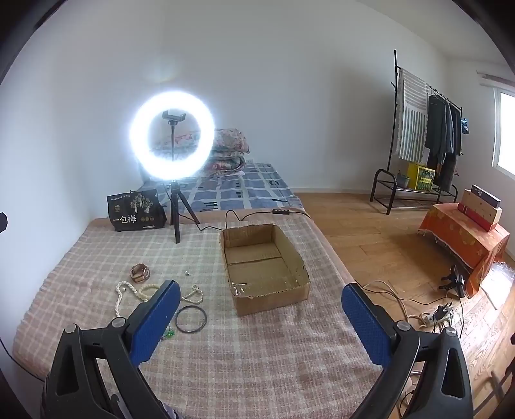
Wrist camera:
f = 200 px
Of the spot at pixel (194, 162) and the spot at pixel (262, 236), the spot at pixel (194, 162) is higher.
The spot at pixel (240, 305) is 3.9 centimetres above the bed.
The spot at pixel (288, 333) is 0.0 centimetres above the bed.
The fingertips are 25.5 centimetres off the bed.
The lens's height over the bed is 34.8 centimetres.
